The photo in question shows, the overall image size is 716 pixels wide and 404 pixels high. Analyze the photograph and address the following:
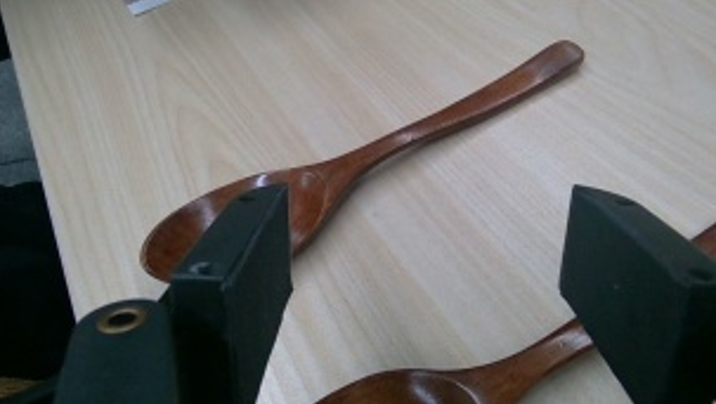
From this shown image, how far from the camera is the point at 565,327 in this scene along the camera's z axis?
0.479ft

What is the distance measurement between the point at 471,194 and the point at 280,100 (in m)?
0.100

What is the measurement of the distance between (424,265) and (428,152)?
49 millimetres

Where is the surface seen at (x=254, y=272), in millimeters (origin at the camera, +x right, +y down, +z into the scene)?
(-16, 11, 80)

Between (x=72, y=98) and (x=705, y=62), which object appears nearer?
(x=705, y=62)

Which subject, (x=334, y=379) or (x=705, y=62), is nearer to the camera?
(x=334, y=379)

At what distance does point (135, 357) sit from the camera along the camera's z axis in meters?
0.062

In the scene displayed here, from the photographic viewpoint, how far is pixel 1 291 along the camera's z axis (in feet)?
0.919

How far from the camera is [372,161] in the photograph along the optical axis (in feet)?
0.626

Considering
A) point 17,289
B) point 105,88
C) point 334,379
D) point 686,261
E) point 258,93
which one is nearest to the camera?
point 686,261

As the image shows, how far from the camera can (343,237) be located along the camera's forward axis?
18.5 cm

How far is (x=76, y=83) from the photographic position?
0.270 meters

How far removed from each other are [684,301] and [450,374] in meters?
0.086

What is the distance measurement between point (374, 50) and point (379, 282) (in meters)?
0.118

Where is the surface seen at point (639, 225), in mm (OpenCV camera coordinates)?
(46, 4, 81)

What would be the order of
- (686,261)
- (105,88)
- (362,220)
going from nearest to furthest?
(686,261) < (362,220) < (105,88)

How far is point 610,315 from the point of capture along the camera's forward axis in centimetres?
8.5

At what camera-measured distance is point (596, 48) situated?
21.2 centimetres

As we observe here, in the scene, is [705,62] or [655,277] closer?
[655,277]

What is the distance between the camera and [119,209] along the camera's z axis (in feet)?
0.704

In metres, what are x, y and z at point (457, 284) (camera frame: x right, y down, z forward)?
(0.032, 0.027, 0.167)

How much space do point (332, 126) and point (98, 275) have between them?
0.107 metres

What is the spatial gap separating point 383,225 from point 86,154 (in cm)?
14.7
